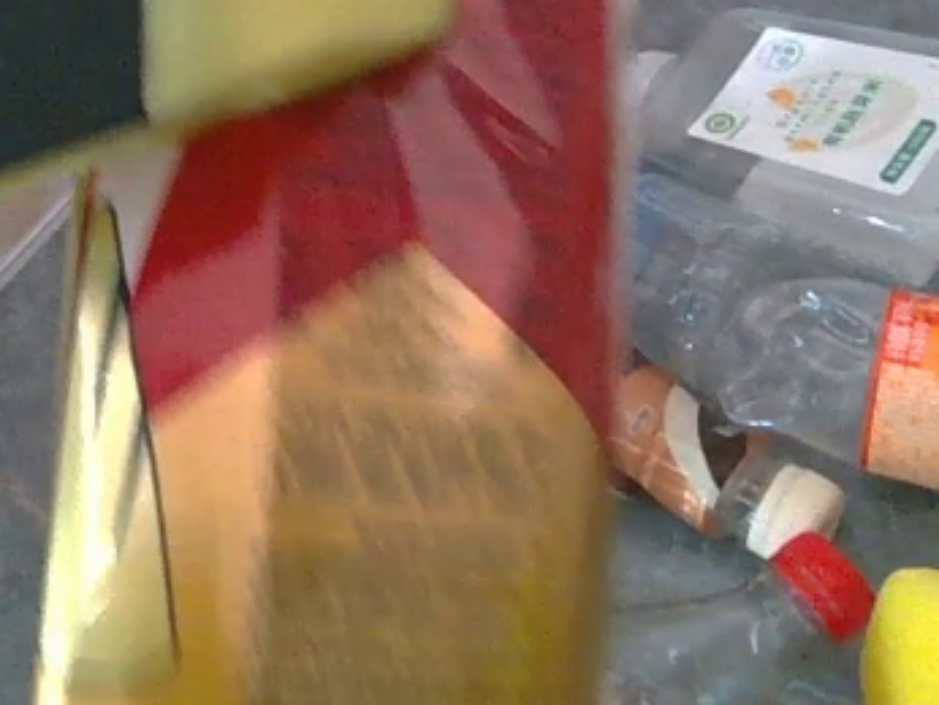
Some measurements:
The gap between the jaw tips and the white label at pixel 826,107 is about 35.5 cm.
The gap between the jaw tips and the bottle at pixel 880,142 is about 33.9 cm.
